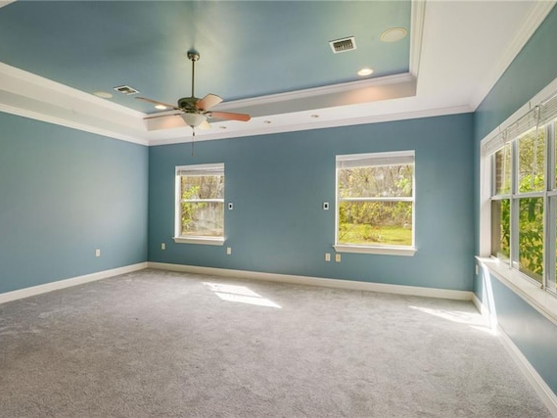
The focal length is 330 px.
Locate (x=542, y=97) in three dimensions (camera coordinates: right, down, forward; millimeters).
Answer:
(1758, -742, 2172)

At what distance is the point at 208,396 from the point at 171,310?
1.82 meters

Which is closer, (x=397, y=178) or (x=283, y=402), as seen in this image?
(x=283, y=402)

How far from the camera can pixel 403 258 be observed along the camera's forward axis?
4492mm

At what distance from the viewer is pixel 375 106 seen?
160 inches

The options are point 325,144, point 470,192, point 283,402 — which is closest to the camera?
point 283,402

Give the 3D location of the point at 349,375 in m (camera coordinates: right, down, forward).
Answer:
(0.52, 1.22, 2.39)

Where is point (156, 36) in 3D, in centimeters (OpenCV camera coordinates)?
(-110, -154, 291)

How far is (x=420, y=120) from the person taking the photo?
439 centimetres

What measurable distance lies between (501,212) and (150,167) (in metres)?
5.70

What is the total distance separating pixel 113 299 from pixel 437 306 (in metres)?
4.07

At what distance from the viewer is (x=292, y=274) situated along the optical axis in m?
5.16

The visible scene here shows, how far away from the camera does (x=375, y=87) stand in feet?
12.8

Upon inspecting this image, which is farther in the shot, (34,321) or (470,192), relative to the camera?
(470,192)

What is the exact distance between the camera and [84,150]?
16.7 ft

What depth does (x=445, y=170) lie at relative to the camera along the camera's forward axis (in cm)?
429

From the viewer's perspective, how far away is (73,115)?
4.51 meters

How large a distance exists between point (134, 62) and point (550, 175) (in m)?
3.80

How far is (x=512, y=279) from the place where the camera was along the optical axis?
268cm

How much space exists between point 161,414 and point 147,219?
4.85 m

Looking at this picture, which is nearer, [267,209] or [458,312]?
[458,312]

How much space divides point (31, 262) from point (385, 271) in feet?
16.0

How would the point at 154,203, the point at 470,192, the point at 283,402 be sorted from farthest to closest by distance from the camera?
the point at 154,203, the point at 470,192, the point at 283,402
